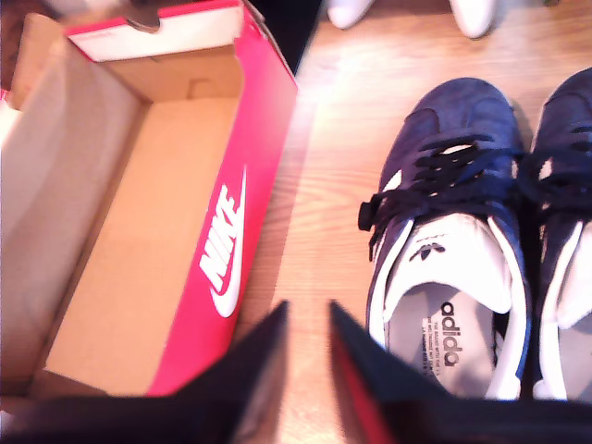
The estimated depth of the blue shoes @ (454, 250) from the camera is 217mm.
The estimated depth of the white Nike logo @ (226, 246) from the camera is 315mm.
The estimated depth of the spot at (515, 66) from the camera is 352mm.
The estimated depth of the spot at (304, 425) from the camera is 295mm.
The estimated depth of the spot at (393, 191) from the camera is 271mm.
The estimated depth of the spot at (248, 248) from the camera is 349mm.
